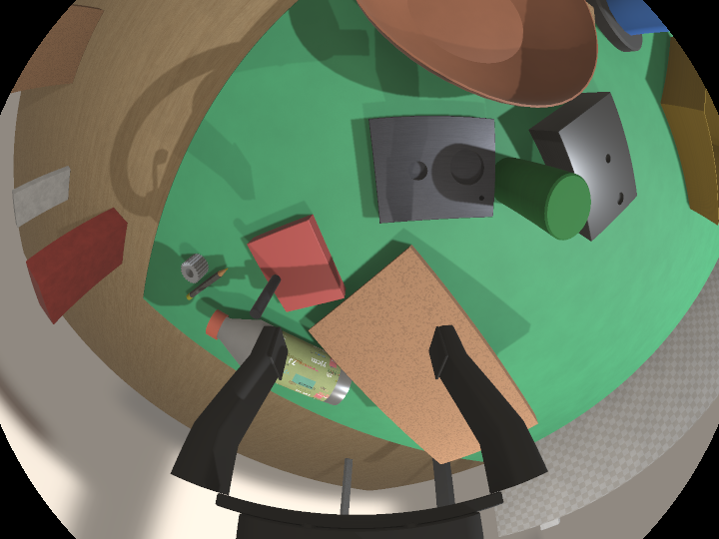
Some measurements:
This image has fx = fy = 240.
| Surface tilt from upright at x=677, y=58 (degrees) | 0 degrees |
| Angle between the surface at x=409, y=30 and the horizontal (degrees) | 36 degrees |
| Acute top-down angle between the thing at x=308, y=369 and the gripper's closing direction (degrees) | 31 degrees |
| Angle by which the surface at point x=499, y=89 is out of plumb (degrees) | 43 degrees |
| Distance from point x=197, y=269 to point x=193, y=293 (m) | 0.051 meters |
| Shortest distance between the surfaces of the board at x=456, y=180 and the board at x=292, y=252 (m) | 0.049 meters |
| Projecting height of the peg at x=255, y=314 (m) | 0.048 meters |
